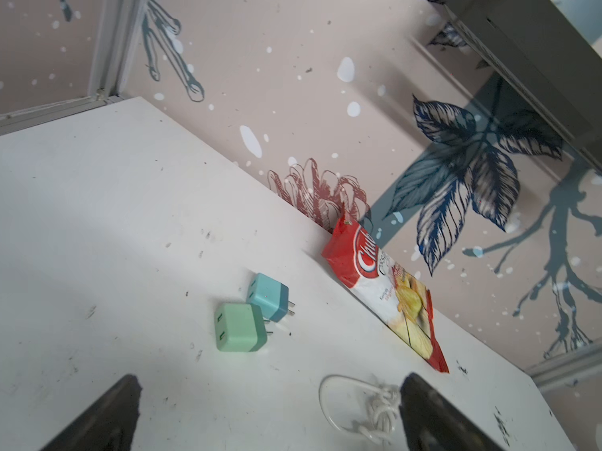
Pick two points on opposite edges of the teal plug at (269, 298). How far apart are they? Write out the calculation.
True size ≈ 5.4 cm
Edge pixels: (248, 288), (289, 308)
Size in the image = sqrt((289 - 248)^2 + (308 - 288)^2) = 46 px
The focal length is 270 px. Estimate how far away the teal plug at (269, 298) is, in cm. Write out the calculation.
Depth = focal length * true size / size in the image = 270 * 5.4 / 46 = 31.7 cm
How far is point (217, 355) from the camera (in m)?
0.264
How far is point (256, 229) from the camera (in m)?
0.435
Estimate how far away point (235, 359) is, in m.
0.271
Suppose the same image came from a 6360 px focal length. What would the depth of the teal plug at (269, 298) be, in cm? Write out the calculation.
Depth = focal length * true size / size in the image = 6360 * 5.4 / 46 = 746.6 cm
